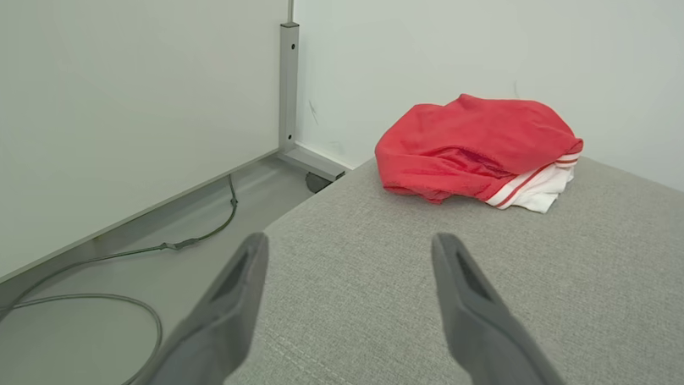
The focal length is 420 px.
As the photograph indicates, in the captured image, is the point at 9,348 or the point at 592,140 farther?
the point at 592,140

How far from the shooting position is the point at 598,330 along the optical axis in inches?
11.12

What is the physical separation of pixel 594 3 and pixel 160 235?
2.806 feet

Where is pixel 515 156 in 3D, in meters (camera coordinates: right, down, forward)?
(0.168, -0.035, 0.401)

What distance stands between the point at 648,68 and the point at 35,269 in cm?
105.4

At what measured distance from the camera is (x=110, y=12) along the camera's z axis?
0.592m

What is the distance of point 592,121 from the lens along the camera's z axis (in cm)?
66.3

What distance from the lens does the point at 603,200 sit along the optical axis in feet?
1.374

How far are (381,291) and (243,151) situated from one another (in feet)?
2.261

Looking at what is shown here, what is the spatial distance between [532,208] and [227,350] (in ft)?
1.217

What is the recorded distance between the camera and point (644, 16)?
1.894ft

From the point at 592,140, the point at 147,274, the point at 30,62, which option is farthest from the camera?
the point at 147,274

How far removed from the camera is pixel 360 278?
322 millimetres

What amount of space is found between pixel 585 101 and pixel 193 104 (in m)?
0.677

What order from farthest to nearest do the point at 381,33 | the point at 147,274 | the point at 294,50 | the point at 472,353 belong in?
the point at 294,50, the point at 381,33, the point at 147,274, the point at 472,353

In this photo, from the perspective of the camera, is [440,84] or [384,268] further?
[440,84]

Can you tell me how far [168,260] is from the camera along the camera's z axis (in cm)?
77.1

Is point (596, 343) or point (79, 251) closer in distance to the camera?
point (596, 343)

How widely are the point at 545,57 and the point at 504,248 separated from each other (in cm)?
46.1

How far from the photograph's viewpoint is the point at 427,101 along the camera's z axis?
2.660 feet

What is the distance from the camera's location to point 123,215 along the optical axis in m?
0.742

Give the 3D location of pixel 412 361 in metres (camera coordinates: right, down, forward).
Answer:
(0.047, 0.113, 0.272)

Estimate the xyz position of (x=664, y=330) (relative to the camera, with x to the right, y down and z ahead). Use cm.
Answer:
(22.8, 9.8, 28.2)
